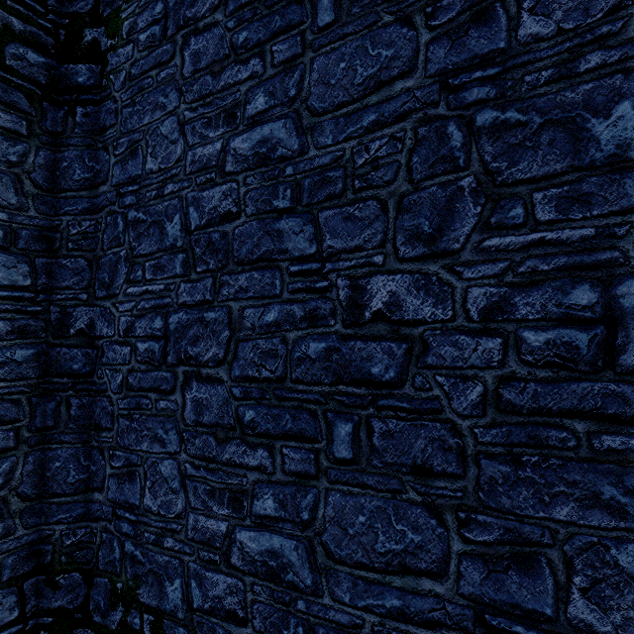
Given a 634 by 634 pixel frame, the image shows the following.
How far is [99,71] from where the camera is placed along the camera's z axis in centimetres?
394

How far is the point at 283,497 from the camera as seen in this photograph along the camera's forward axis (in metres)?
2.57

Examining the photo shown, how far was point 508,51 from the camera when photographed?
6.79ft

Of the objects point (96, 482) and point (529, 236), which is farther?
point (96, 482)

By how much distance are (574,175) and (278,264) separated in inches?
81.5

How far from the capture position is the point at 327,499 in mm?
2416

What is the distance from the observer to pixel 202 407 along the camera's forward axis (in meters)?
2.97

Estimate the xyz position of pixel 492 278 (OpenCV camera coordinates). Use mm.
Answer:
(1131, -245, 2039)

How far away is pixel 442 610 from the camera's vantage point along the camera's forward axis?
2.06 m

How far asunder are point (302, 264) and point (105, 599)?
162 inches

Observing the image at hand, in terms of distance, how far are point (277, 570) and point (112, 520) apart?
6.74ft

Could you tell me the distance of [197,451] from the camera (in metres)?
2.96

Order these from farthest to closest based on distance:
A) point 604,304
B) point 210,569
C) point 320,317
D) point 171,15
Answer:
point 171,15 → point 210,569 → point 320,317 → point 604,304

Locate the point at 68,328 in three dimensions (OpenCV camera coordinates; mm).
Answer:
(-2894, 133, 3697)

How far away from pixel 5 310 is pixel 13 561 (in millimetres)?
2653

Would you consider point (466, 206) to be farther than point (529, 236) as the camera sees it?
Yes

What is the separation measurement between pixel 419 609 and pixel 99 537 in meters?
3.37

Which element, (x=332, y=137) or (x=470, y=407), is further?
(x=332, y=137)

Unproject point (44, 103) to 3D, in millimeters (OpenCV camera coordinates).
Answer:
(-3287, -2571, 3818)

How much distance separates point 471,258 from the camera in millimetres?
2098

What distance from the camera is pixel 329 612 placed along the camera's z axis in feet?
7.75

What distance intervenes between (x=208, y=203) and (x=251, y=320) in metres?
1.26

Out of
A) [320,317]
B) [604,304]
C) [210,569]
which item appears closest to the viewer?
[604,304]
